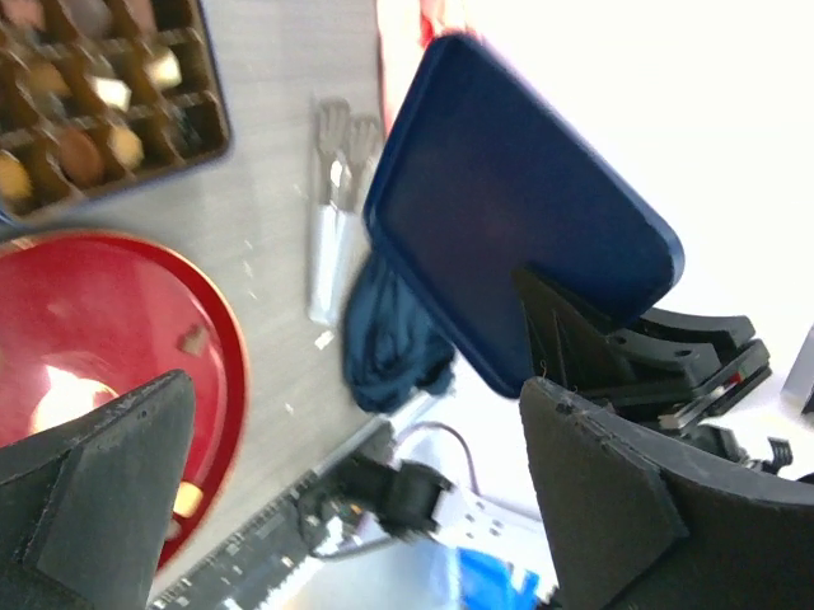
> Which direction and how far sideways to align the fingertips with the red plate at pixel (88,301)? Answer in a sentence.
The lateral shift required before the jaws line up with the red plate at pixel (88,301) is 0.204 m left.
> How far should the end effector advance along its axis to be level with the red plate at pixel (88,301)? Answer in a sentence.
Depth-wise, along the approach, the red plate at pixel (88,301) lies in front of the fingers by 0.186 m.
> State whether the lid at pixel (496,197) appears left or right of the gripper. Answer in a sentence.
The side of the gripper that the lid at pixel (496,197) is on is the right.
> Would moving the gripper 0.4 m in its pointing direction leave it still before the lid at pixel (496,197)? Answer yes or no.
No.
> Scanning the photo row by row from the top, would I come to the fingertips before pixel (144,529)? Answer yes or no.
Yes.
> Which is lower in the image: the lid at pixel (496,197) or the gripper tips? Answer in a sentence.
In the image, the gripper tips appear lower than the lid at pixel (496,197).
